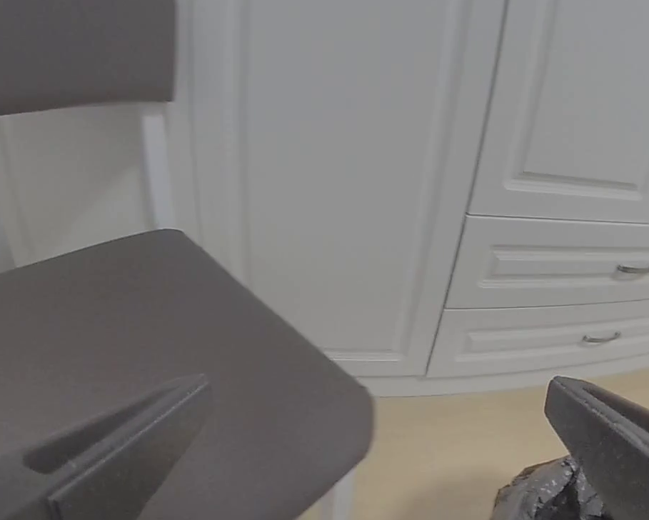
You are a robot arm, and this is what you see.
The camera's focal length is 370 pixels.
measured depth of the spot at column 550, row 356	71.0 cm
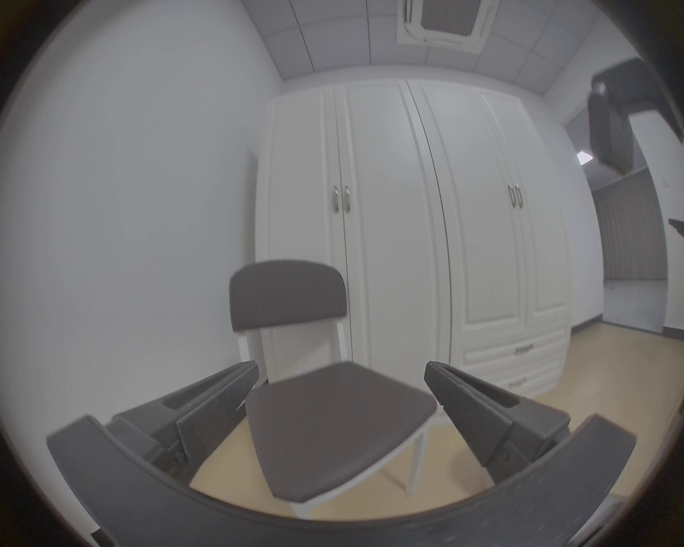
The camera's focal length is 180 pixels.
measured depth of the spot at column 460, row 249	64.4 cm
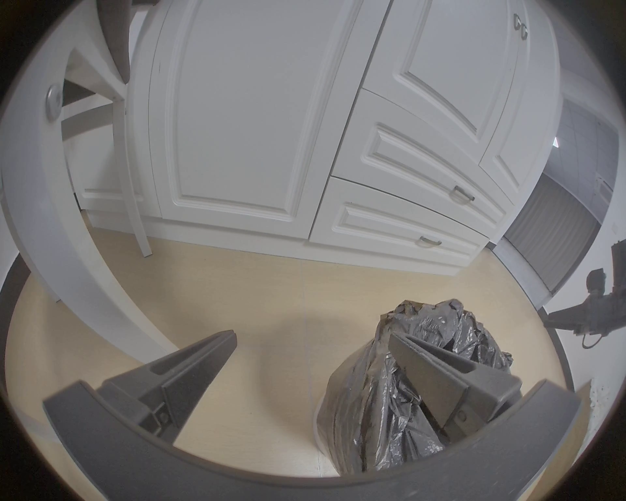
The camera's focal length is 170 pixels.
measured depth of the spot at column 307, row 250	49.1 cm
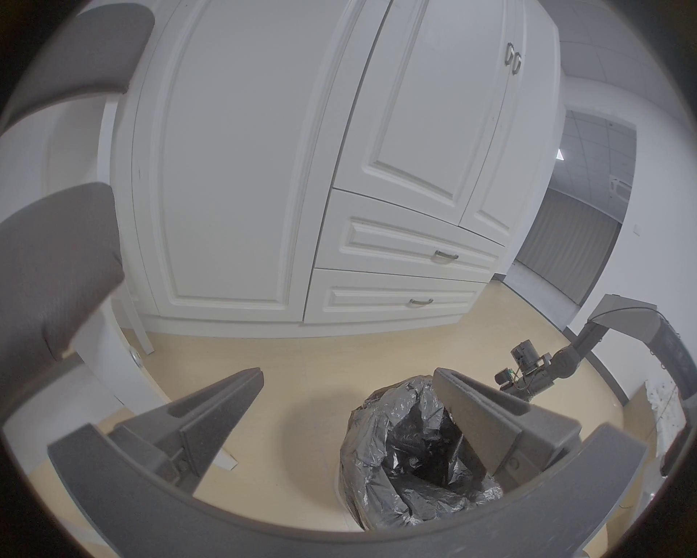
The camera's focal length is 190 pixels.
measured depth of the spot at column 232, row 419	6.1 cm
